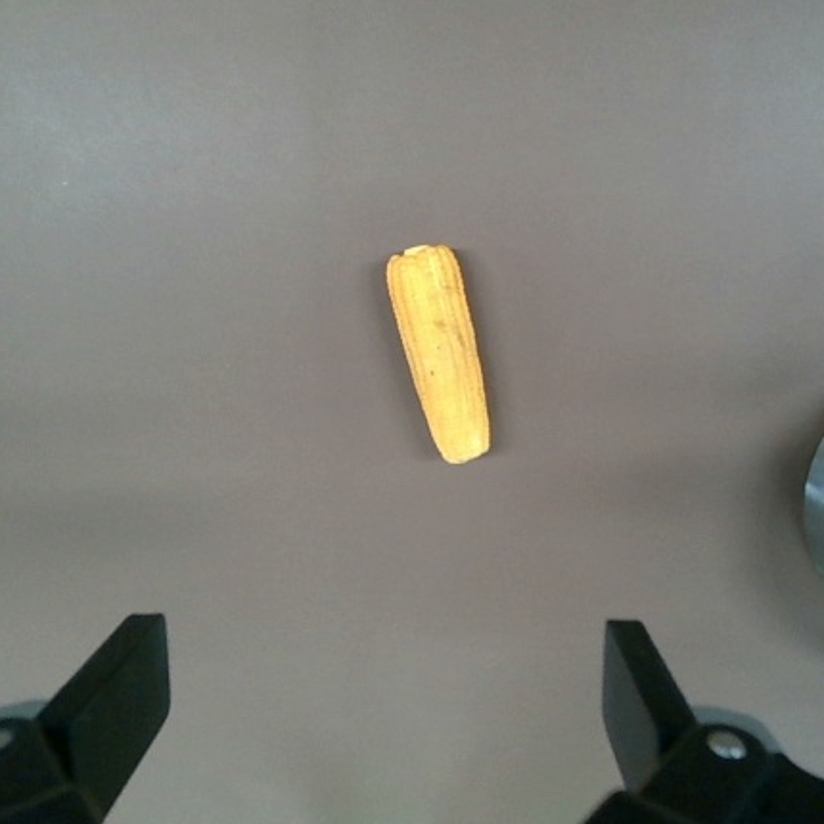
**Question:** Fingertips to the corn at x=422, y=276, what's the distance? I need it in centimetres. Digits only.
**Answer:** 35.7

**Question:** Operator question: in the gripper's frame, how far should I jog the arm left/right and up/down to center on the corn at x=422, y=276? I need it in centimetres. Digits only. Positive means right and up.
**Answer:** 0.1, 8.1

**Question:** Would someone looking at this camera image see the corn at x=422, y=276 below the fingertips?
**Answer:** no

